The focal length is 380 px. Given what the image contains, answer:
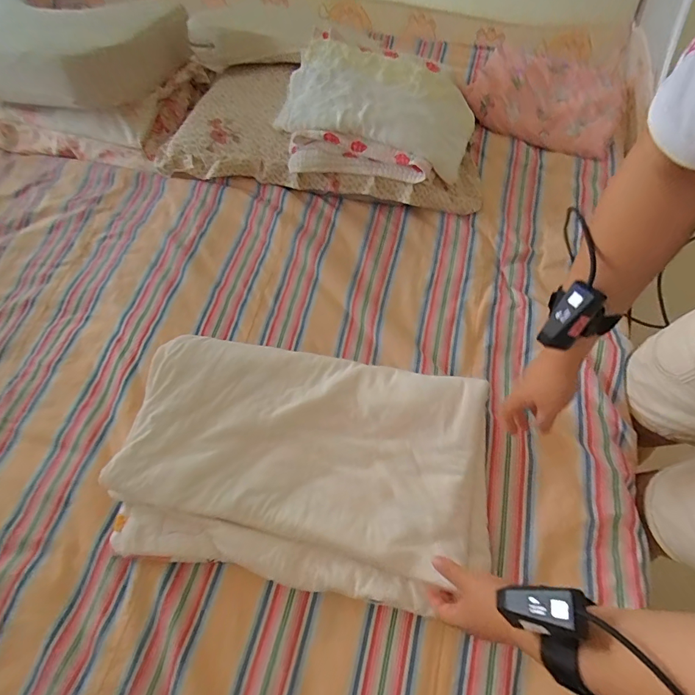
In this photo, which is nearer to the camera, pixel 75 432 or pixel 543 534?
pixel 543 534

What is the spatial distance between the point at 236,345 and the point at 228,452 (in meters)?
0.176

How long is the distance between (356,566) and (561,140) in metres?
0.985

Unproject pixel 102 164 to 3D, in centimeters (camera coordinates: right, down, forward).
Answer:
(-59.7, -44.6, 93.2)

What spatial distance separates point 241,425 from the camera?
0.587 m

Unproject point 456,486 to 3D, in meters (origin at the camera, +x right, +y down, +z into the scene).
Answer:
(0.155, 0.199, 0.546)

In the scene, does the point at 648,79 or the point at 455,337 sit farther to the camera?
the point at 648,79

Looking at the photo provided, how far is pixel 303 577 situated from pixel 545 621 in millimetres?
325

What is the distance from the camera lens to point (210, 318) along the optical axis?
74.7 cm

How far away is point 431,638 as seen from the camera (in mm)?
515

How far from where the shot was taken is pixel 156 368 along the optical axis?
0.627 m

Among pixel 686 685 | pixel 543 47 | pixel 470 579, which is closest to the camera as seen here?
pixel 686 685

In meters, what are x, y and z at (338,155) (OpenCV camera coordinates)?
(-0.019, -0.394, 0.787)

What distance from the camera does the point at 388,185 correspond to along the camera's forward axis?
81.2 centimetres

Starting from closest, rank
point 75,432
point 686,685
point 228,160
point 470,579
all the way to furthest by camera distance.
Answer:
point 686,685
point 470,579
point 75,432
point 228,160

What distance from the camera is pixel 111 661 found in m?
0.517

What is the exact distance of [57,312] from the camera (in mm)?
782

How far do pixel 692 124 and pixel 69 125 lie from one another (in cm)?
115.4

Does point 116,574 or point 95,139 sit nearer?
point 116,574

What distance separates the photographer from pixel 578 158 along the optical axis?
83.8 cm

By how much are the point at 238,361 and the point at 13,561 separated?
447 mm

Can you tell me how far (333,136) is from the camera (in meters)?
0.772

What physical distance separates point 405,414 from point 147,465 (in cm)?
38.9
